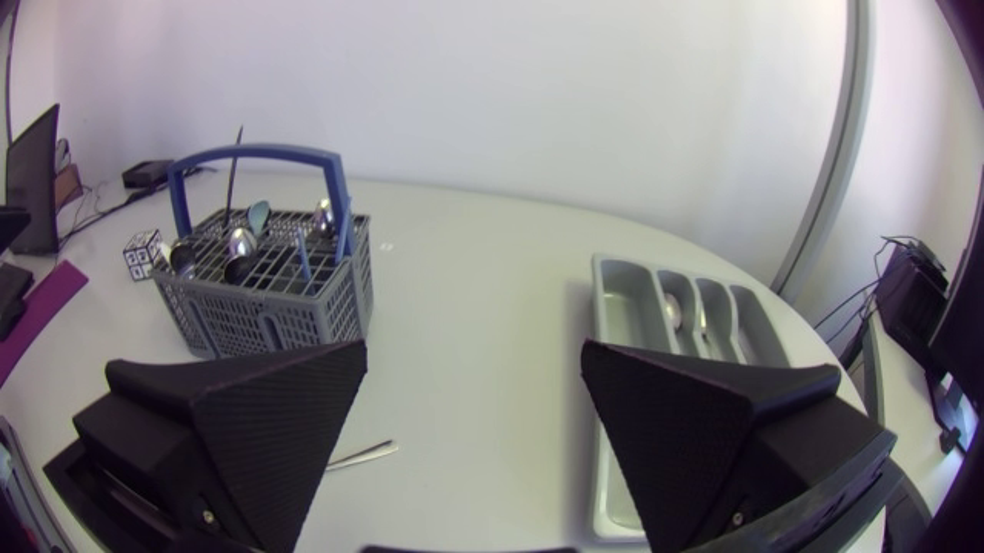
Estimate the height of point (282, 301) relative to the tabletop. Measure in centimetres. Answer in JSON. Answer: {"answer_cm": 11.6}
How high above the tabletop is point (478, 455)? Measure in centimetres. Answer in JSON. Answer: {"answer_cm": 0.0}
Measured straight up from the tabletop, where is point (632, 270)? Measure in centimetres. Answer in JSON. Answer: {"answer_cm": 4.9}
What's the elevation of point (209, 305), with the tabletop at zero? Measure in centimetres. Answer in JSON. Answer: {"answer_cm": 9.2}
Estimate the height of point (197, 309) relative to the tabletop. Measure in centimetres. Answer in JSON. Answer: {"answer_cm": 8.3}
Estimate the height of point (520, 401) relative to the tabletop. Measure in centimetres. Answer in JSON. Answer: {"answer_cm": 0.0}
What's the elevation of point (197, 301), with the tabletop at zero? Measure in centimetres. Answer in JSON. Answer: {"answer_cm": 9.4}
